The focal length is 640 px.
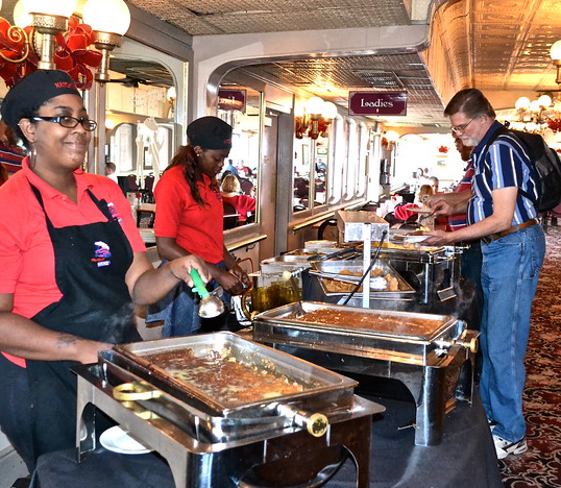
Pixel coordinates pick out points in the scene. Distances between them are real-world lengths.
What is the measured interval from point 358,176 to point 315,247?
36.8 ft

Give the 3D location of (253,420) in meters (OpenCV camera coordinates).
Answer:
(-0.05, 0.30, 1.08)

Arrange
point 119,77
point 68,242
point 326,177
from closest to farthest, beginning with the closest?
point 68,242, point 119,77, point 326,177

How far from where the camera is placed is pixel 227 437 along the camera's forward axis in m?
1.04

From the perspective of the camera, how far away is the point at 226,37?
4.82 meters

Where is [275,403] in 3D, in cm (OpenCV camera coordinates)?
(-1, 28, 111)

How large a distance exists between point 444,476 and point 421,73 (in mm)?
6008

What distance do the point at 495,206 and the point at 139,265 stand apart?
1862 millimetres

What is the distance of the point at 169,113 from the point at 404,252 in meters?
2.42

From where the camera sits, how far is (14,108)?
5.59 ft

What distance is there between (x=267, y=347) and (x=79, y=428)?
45 cm

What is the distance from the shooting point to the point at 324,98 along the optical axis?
10.3 metres

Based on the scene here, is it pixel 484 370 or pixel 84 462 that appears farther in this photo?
pixel 484 370

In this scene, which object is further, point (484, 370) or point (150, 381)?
point (484, 370)

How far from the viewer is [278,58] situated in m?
4.82

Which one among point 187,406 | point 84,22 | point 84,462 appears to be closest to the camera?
point 187,406

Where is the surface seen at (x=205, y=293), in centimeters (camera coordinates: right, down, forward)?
(-19, 12, 159)

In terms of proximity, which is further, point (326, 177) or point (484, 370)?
point (326, 177)

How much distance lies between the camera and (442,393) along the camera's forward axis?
1.50 metres

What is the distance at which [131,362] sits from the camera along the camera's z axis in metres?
1.31

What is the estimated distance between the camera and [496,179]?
3083mm

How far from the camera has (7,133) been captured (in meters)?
2.05

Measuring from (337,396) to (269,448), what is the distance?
193 mm
